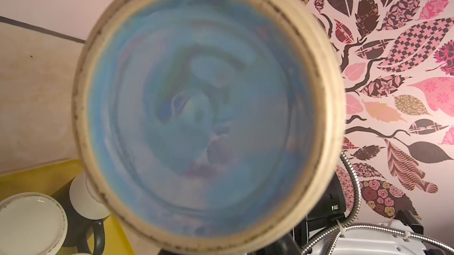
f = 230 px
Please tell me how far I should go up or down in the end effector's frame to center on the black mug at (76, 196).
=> down 6.3 inches
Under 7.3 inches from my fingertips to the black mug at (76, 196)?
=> no
